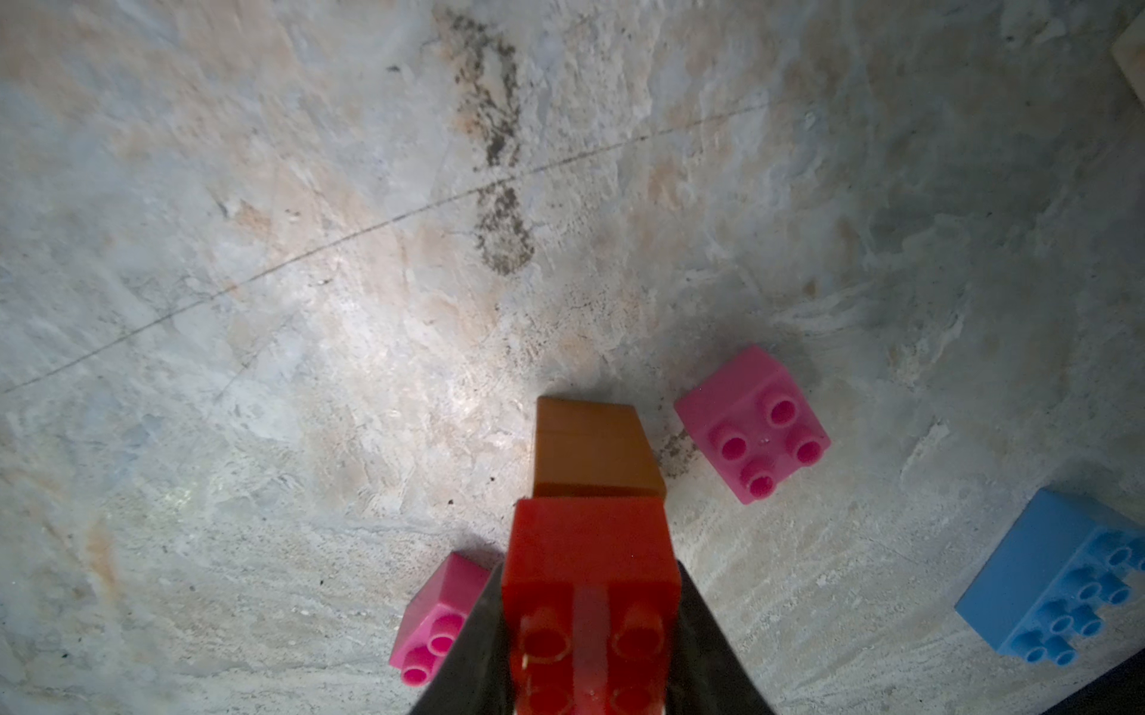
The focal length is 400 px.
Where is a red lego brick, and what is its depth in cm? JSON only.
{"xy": [590, 584], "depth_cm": 6.9}
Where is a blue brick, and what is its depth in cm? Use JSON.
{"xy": [1059, 564], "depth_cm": 15.0}
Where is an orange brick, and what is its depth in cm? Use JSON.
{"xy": [594, 457], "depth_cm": 10.2}
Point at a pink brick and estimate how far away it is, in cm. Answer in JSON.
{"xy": [753, 425], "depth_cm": 11.6}
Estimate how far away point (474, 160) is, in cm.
10.1
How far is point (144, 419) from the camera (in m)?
0.115
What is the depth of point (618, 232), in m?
0.111
